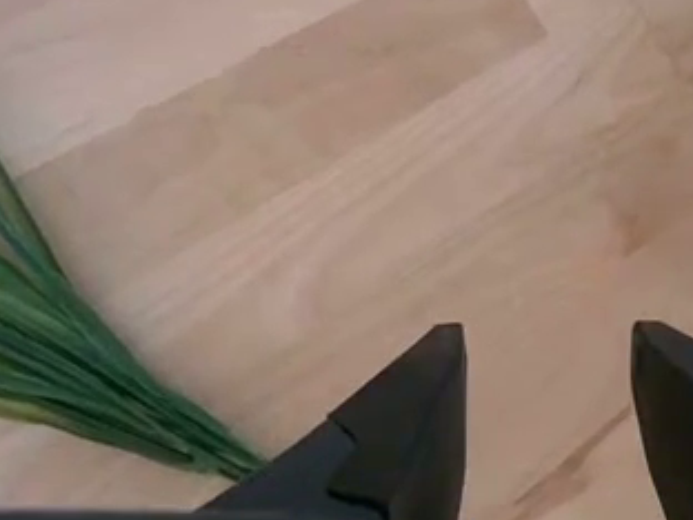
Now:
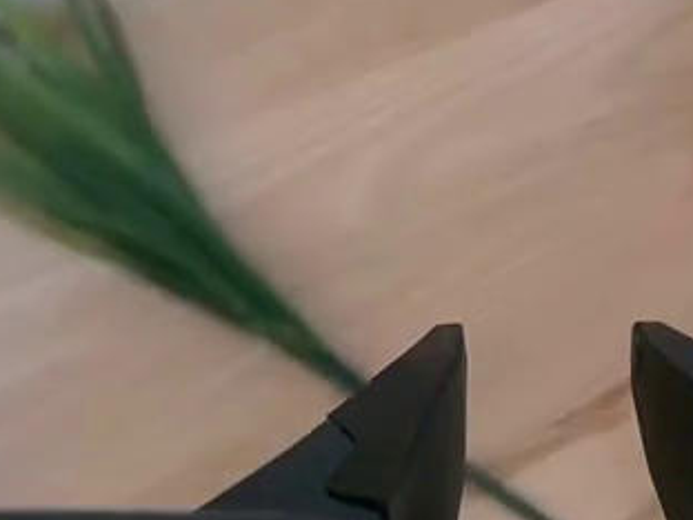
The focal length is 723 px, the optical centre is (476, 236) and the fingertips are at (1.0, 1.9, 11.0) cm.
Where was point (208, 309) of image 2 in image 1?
[149, 459]
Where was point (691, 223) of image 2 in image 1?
[621, 278]
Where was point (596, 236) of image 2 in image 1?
[531, 308]
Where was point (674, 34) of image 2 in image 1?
[569, 104]
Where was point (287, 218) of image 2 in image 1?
[220, 347]
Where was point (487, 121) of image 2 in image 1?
[405, 216]
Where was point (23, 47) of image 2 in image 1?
out of view
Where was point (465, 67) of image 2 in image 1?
[375, 170]
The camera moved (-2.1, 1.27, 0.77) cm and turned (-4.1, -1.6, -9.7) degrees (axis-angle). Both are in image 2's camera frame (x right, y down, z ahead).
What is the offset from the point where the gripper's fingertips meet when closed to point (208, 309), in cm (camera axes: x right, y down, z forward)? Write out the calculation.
Same point in image 1: (149, 459)
Lens distortion: small
With the camera's turn undone = (149, 459) rotated by (4.1, 1.6, 9.7) degrees = (151, 347)
Parallax in x = 151 - 208 = -57 px
Pixels from centre = 151 - 476 = -325 px
Depth = (focal length · move right - pixels from centre · move ahead) / parallax = (723 · (-2.1) - (-325) · 0.77) / (-57) = (-1518.3 - (-250.25)) / (-57) = -1268.05 / (-57) = 22.2 cm
Right of the camera = (x - centre x) · depth / focal length = (208 - 476) · 22.2 / 723 = -8.2 cm
Down from the camera = (y - centre y) · depth / focal length = (309 - 236) · 22.2 / 723 = 2.2 cm
Offset = (right, down, depth) - fingertips = (-8.2, 2.2, 22.2) - (1.0, 1.9, 11.0) = (-9.2, 0.3, 11.2) cm
Would closing now pinch that exact spot? no
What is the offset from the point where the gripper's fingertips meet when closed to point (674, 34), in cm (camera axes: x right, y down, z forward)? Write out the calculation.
Same point in image 1: (569, 104)
Lens distortion: small
With the camera's turn undone = (569, 104) rotated by (4.1, 1.6, 9.7) degrees = (617, 69)
Parallax in x = 617 - 674 = -57 px
Pixels from centre = 617 - 476 = 141 px
Depth = (focal length · move right - pixels from centre · move ahead) / parallax = (723 · (-2.1) - 141 · 0.77) / (-57) = (-1518.3 - 108.57) / (-57) = -1626.87 / (-57) = 28.5 cm
Right of the camera = (x - centre x) · depth / focal length = (674 - 476) · 28.5 / 723 = 7.8 cm
Down from the camera = (y - centre y) · depth / focal length = (34 - 236) · 28.5 / 723 = -8.0 cm
Offset = (right, down, depth) - fingertips = (7.8, -8.0, 28.5) - (1.0, 1.9, 11.0) = (6.8, -9.9, 17.5) cm
Would closing now pinch that exact spot? no
